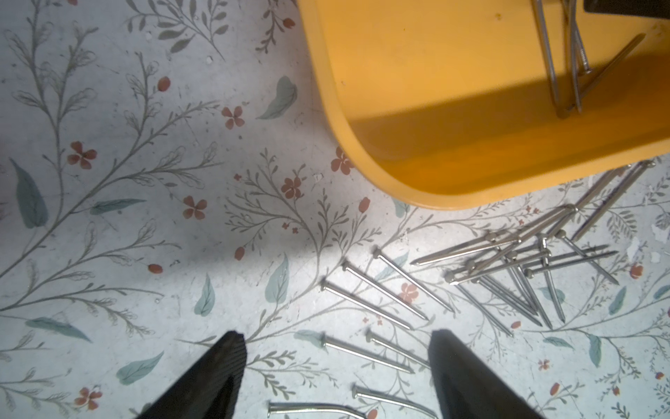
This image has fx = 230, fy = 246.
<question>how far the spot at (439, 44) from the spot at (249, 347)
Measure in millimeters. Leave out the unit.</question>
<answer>212</answer>
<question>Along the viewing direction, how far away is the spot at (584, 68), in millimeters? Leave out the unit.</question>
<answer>151</answer>
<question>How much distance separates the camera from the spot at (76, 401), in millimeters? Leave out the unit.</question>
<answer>145</answer>
